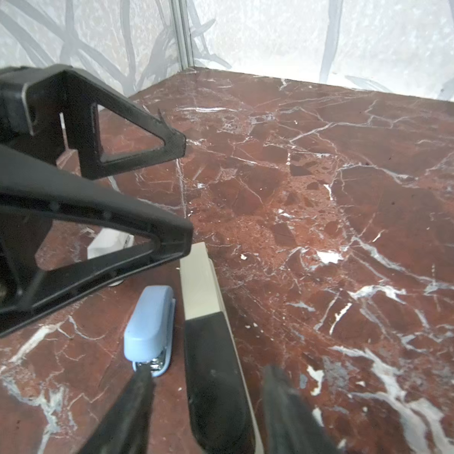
After going 10 centimeters forward, am I still short of the small pale-blue stapler at (150, 334)?
a: No
b: Yes
a

How far sideways must you move the gripper to be aligned with the small pale-blue stapler at (150, 334)?
a: 3 centimeters to the left
b: 3 centimeters to the right
a

